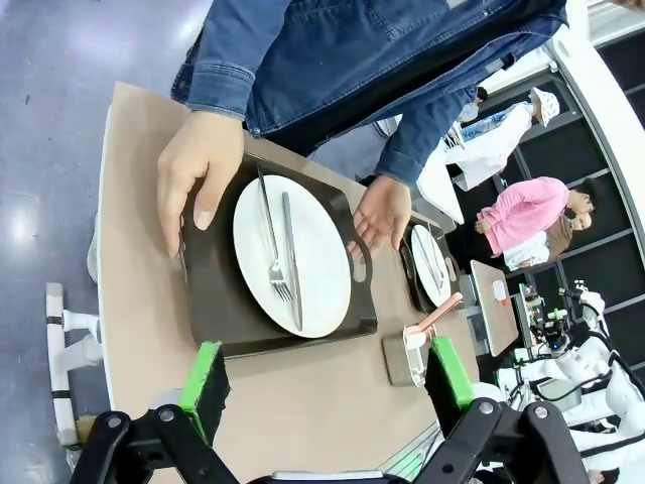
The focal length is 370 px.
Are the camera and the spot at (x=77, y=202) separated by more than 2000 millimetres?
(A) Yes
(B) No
B
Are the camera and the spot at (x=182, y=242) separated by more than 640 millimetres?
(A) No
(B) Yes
A
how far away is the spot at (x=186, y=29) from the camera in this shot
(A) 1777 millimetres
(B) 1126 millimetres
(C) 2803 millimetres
A
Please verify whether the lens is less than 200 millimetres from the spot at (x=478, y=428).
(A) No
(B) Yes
B
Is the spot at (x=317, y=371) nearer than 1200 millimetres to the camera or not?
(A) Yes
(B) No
A
